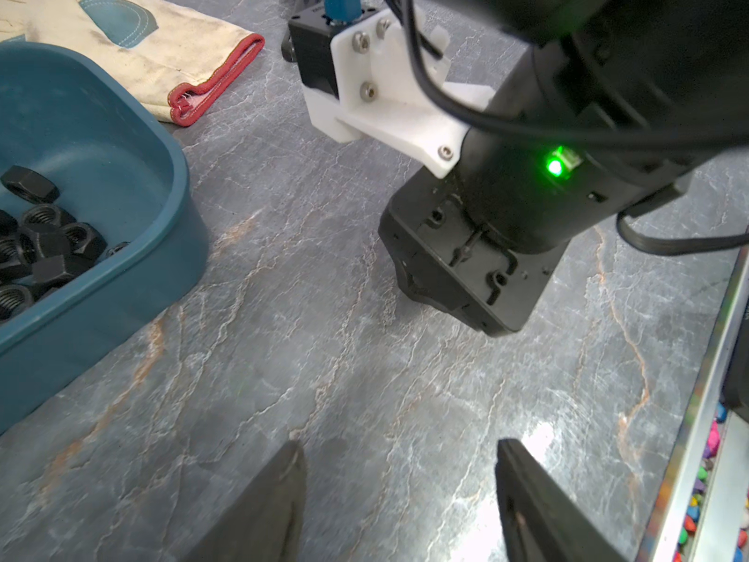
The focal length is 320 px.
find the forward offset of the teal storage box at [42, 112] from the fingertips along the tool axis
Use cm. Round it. Looks like 15cm.
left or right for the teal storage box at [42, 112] Left, that's it.
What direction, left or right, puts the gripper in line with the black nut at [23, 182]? Left.
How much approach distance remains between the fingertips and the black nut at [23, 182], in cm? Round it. 13cm from the fingertips.
